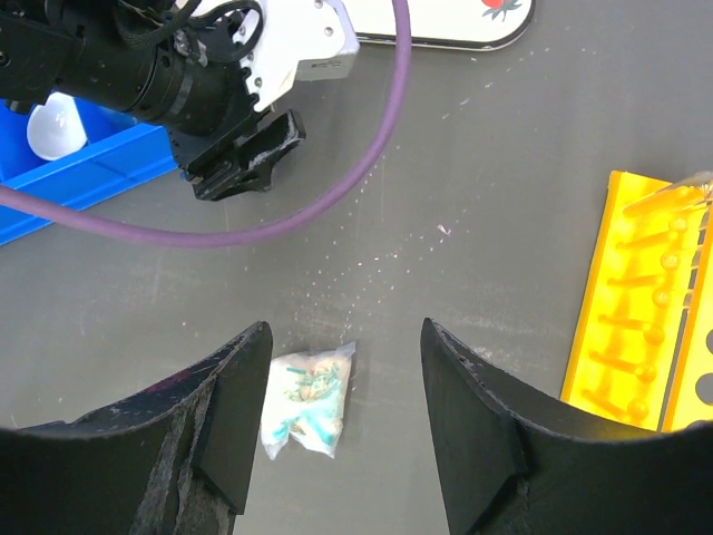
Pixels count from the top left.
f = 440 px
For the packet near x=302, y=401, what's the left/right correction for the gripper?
left: 41 millimeters

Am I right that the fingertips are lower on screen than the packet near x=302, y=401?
no

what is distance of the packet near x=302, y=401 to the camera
approx. 361 millimeters

